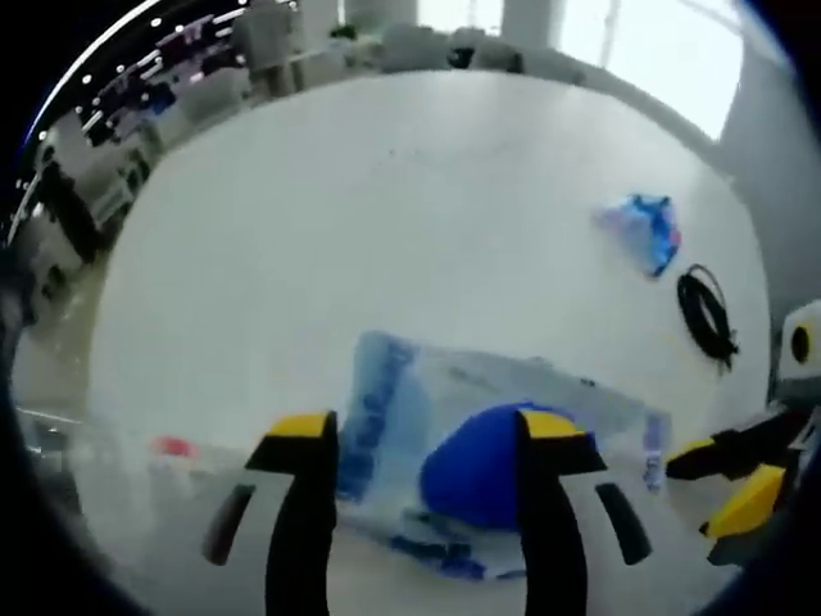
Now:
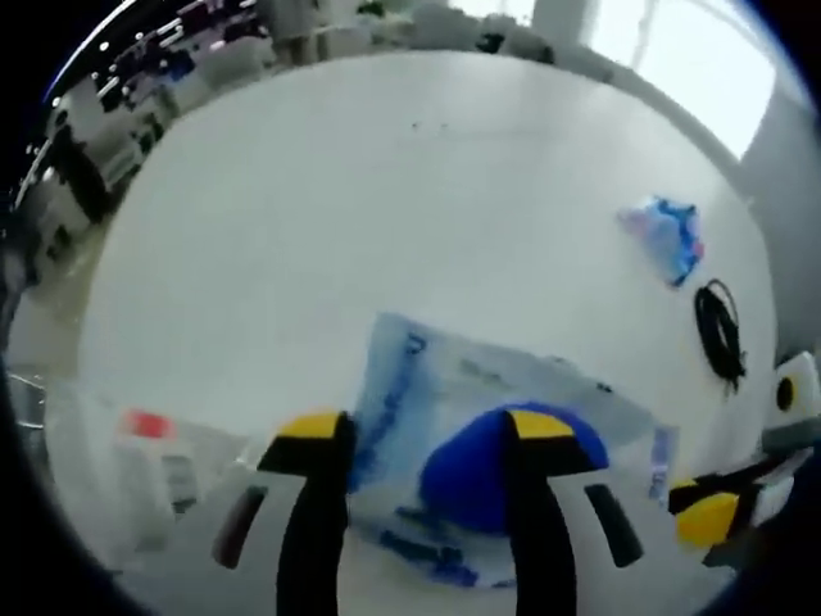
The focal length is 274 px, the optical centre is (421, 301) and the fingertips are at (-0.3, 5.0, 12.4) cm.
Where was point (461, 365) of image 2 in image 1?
[450, 372]
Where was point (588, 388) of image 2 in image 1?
[571, 384]
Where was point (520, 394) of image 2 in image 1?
[506, 396]
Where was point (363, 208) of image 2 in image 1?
[345, 235]
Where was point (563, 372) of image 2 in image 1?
[544, 372]
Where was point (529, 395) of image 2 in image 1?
[519, 396]
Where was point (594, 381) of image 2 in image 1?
[577, 377]
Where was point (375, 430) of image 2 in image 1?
[368, 438]
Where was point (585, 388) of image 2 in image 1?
[568, 384]
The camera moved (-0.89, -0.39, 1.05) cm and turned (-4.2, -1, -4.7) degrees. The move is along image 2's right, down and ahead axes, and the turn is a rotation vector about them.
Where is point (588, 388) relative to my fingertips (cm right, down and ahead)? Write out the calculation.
Match in image 1: (571, 384)
Lens distortion: too large to triangulate
Depth ≈ 13.0 cm
Right of the camera ≈ 9.6 cm
Down from the camera ≈ 5.0 cm
From the fingertips = (right, down, depth) - fingertips = (9.6, 5.0, 13.0) - (-0.3, 5.0, 12.4) = (9.9, 0.0, 0.6) cm
Between the fingers? no
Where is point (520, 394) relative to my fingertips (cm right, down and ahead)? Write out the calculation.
Match in image 1: (506, 396)
Lens distortion: too large to triangulate
Depth ≈ 13.0 cm
Right of the camera ≈ 5.1 cm
Down from the camera ≈ 4.9 cm
From the fingertips = (right, down, depth) - fingertips = (5.1, 4.9, 13.0) - (-0.3, 5.0, 12.4) = (5.4, -0.1, 0.6) cm
Between the fingers? no
